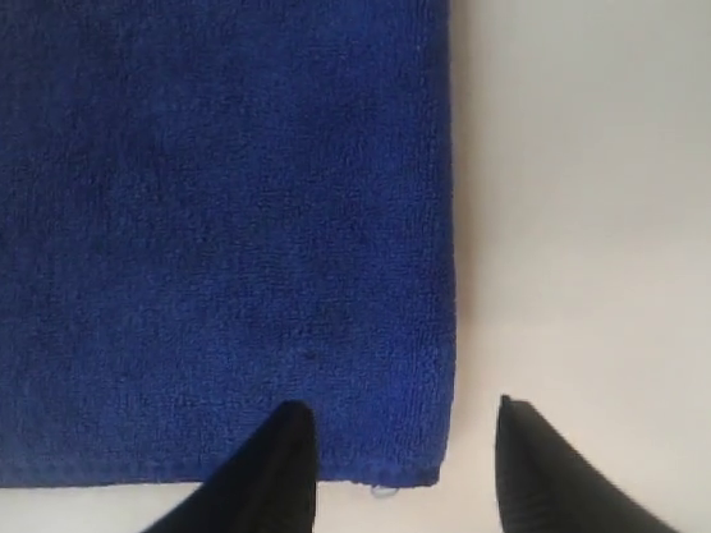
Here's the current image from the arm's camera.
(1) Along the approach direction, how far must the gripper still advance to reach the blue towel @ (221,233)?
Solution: 64 millimetres.
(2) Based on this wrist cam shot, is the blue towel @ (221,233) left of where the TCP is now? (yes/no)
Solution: Yes.
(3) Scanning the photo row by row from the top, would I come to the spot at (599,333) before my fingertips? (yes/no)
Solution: Yes.
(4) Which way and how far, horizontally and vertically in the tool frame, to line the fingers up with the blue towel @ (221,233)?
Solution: Left: 49 millimetres, up: 23 millimetres.
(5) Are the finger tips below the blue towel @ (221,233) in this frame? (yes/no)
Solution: Yes.
